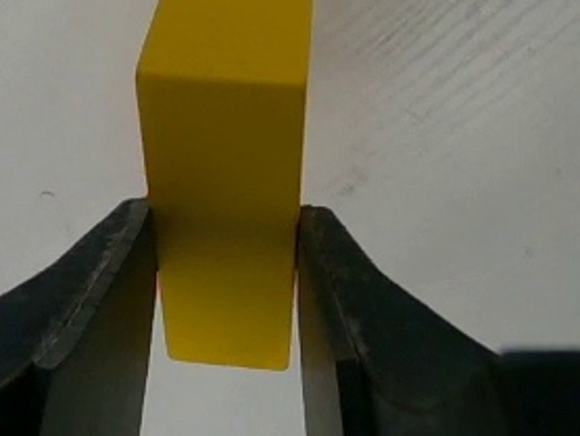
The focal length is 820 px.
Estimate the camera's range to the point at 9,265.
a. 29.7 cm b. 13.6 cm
a

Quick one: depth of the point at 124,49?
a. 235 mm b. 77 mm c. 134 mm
a

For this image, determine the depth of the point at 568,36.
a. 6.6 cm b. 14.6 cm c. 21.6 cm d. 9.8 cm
c

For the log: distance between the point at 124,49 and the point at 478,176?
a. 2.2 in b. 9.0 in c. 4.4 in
c

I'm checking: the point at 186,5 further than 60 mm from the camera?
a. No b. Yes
b

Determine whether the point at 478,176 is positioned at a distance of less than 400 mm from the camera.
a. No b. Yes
b

